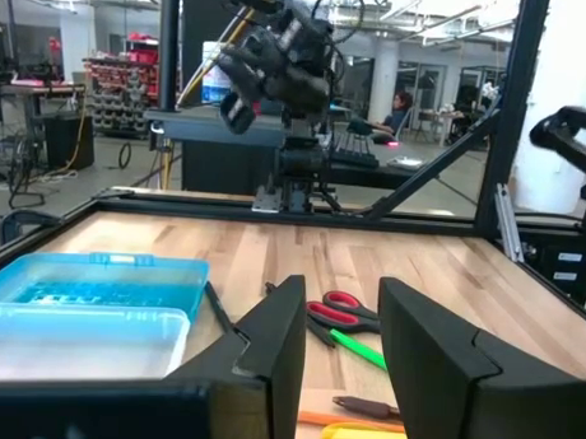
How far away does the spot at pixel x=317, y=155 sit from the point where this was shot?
~71.3 cm
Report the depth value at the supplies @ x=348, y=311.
~44.4 cm
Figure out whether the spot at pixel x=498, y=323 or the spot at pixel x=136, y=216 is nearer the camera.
the spot at pixel x=498, y=323
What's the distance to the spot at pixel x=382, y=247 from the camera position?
~63.8 cm
